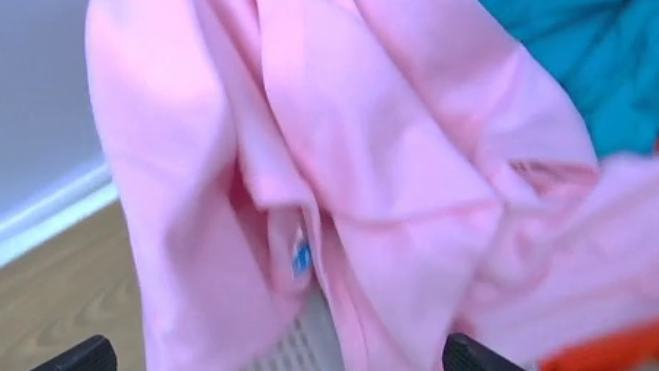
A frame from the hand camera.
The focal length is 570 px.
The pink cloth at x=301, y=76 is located 13 cm from the end effector's fingertips.
